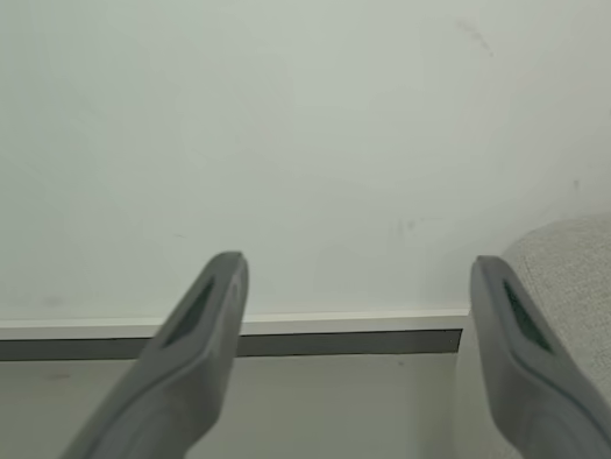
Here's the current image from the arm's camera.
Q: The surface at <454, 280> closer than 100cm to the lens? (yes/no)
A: Yes
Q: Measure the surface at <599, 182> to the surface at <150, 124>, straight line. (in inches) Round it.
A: 21in
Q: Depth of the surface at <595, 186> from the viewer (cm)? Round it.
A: 64cm
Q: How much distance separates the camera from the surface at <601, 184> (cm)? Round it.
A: 64cm
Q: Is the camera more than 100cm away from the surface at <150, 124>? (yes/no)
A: No
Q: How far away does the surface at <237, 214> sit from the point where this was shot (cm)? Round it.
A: 71cm
